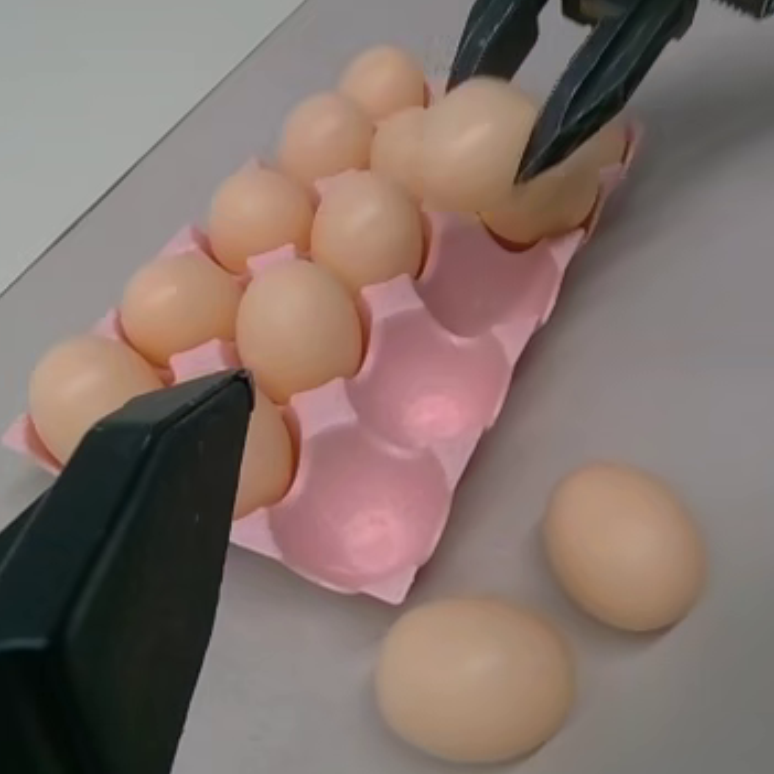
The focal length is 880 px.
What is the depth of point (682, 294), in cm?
31.5
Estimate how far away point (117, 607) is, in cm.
6.6
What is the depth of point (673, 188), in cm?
35.6
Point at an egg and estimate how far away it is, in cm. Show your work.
Position in the image: (475, 673)
Opposite edges: (375, 680), (574, 680)
Span in the image = 574 − 375 = 199 px
True span ≈ 4.7 cm
Depth = focal length × true span / span in the image = 880 × 4.7 / 199 = 20.8 cm
